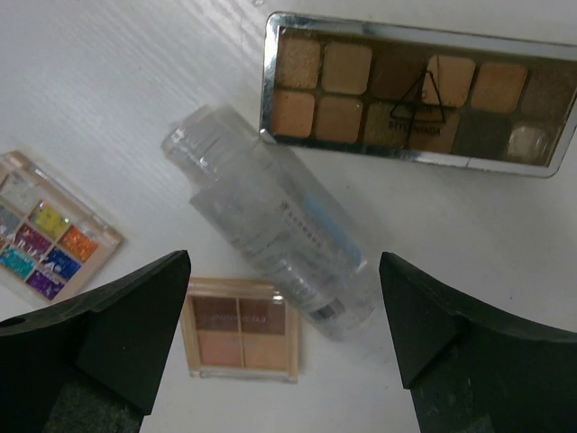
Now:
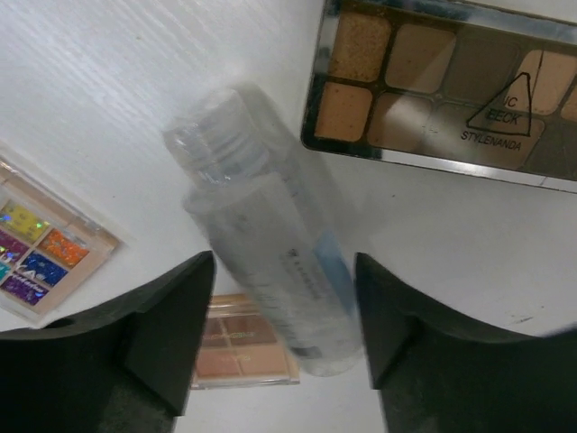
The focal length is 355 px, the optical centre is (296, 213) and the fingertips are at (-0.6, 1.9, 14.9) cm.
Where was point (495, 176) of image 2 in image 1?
[425, 159]
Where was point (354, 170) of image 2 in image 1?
[312, 161]
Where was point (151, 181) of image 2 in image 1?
[150, 181]
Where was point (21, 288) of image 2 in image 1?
[42, 282]
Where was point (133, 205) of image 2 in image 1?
[135, 203]
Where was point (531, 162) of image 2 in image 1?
[457, 147]
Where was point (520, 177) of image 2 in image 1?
[448, 159]
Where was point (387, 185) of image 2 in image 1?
[340, 175]
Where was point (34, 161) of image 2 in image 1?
[61, 170]
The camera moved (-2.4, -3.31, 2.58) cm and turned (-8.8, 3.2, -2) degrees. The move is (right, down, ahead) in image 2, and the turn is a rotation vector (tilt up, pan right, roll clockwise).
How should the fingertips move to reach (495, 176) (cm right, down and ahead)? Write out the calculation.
Same point in image 1: (425, 159)
Lens distortion: small
Without the rotation = (425, 159) rotated by (8.8, -3.2, 2) degrees = (410, 107)
Disparity in x = 410 - 495 = -85 px
Pixels from centre = 410 - 296 = 114 px
Depth = (focal length * move right - pixels from centre * move ahead) / disparity = (355 * (-2.4) - 114 * 2.58) / (-85) = (-852 - 294.12) / (-85) = -1146.12 / (-85) = 13.5 cm
Right of the camera = (x - centre x) * depth / focal length = (495 - 296) * 13.5 / 355 = 7.6 cm
Down from the camera = (y - centre y) * depth / focal length = (176 - 213) * 13.5 / 355 = -1.4 cm
Offset = (right, down, depth) - fingertips = (7.6, -1.4, 13.5) - (-0.6, 1.9, 14.9) = (8.2, -3.3, -1.4) cm
Between the fingers? no
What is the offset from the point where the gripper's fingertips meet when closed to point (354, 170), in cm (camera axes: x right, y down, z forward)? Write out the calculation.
Same point in image 1: (312, 161)
Lens distortion: small
Without the rotation = (312, 161) rotated by (8.8, -3.2, 2) degrees = (295, 104)
Disparity in y = 104 - 170 = -66 px
Pixels from centre = 104 - 213 = -109 px
Depth = (focal length * move down - pixels from centre * move ahead) / disparity = (355 * (-3.31) - (-109) * 2.58) / (-66) = (-1175.05 - (-281.22)) / (-66) = -893.83 / (-66) = 13.5 cm
Right of the camera = (x - centre x) * depth / focal length = (354 - 296) * 13.5 / 355 = 2.2 cm
Down from the camera = (y - centre y) * depth / focal length = (170 - 213) * 13.5 / 355 = -1.6 cm
Offset = (right, down, depth) - fingertips = (2.2, -1.6, 13.5) - (-0.6, 1.9, 14.9) = (2.8, -3.5, -1.4) cm
Between the fingers? no
